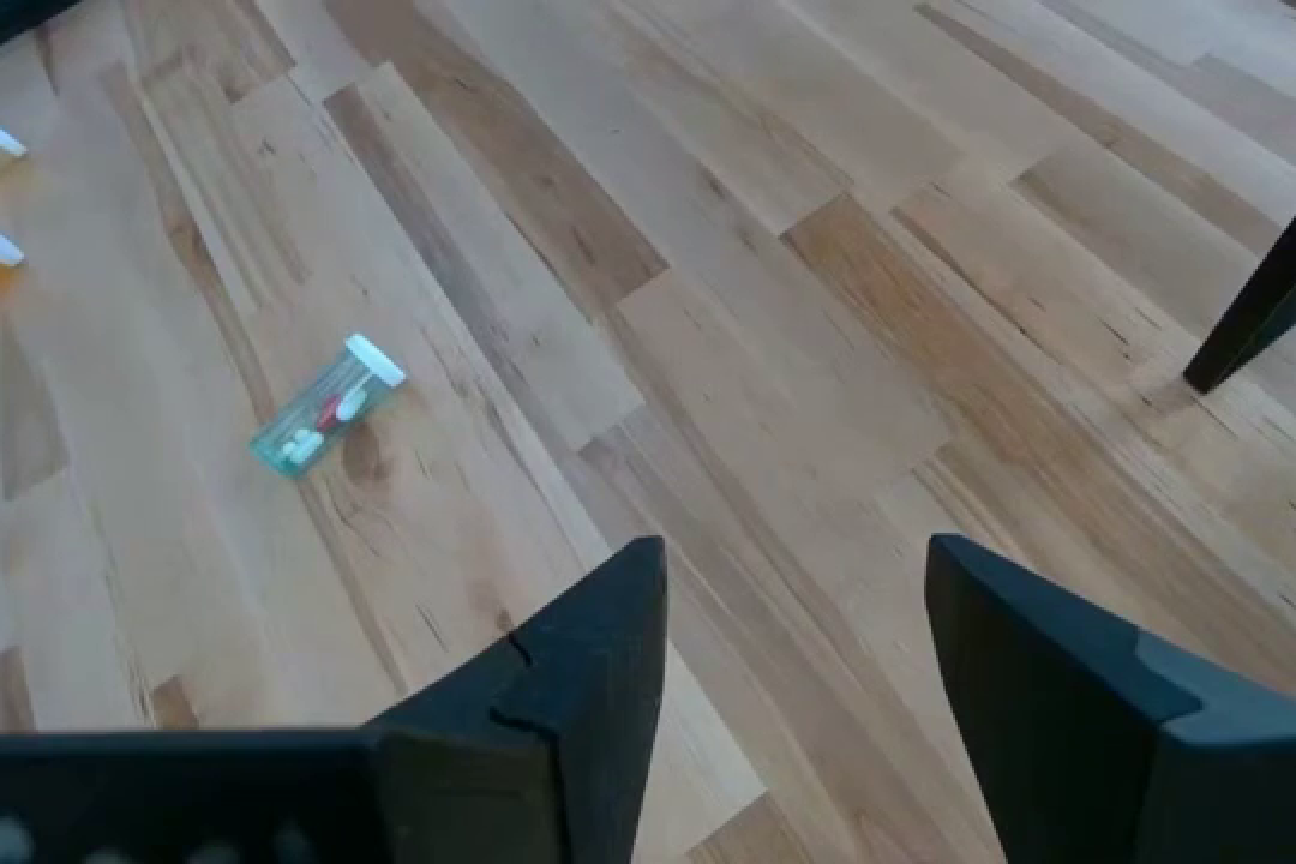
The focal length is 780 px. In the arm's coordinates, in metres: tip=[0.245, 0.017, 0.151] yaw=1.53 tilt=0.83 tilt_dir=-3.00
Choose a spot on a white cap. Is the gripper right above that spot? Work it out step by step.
White cap: at (361, 346)
Going straight down, the gripper lands at: (869, 703)
Offset right in the image ~ -0.197 m
Offset up in the image ~ 0.142 m
Image right, in the arm's axes = (cos(yaw), sin(yaw)) = (cos(1.53), sin(1.53)) = (0.041, 0.999)
Image up, in the arm's axes = (-sin(yaw), cos(yaw)) = (-0.999, 0.041)
Move = offset right * image right + offset up * image up = -0.197 * (0.041, 0.999) + 0.142 * (-0.999, 0.041) = (-0.150, -0.191) m
Goal = tip + move = (0.245, 0.017) + (-0.150, -0.191) = (0.095, -0.174) m
Distance to move = sqrt((-0.150)**2 + (-0.191)**2) = 0.243 m
Lined up (within 0.02 m)? 0.243 >= 0.02, so no
